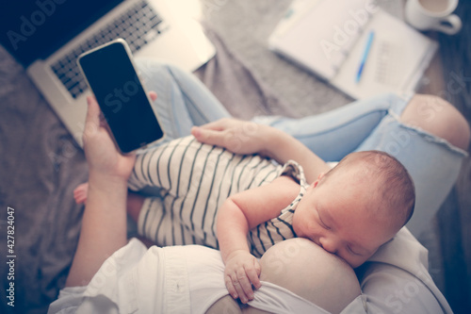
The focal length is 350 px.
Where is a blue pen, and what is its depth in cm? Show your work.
Pixel: (365, 55)
Opposite edges: (357, 82), (373, 31)
Span in the image = sqrt((373 - 357)**2 + (82 - 31)**2) = 53 px
Real span ~ 11.3 cm
Depth = focal length * real span / span in the image = 350 * 11.3 / 53 = 74.6 cm
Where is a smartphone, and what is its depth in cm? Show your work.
Pixel: (121, 95)
Opposite edges: (99, 46), (143, 147)
Span in the image = sqrt((143 - 99)**2 + (147 - 46)**2) = 110 px
Real span ~ 15.5 cm
Depth = focal length * real span / span in the image = 350 * 15.5 / 110 = 49.3 cm
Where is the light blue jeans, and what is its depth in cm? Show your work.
Pixel: (324, 133)
Opposite edges: (146, 85), (460, 167)
Span in the image = sqrt((460 - 146)**2 + (167 - 85)**2) = 325 px
Real span ~ 50.8 cm
Depth = focal length * real span / span in the image = 350 * 50.8 / 325 = 54.7 cm
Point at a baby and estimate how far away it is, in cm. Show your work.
Pixel: (267, 204)
Opposite edges: (78, 198), (412, 209)
Span in the image = sqrt((412 - 78)**2 + (209 - 198)**2) = 334 px
Real span ~ 43.8 cm
Depth = focal length * real span / span in the image = 350 * 43.8 / 334 = 45.9 cm
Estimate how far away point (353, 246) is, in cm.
43.1
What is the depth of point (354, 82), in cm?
74.4
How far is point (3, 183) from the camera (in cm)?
52.6
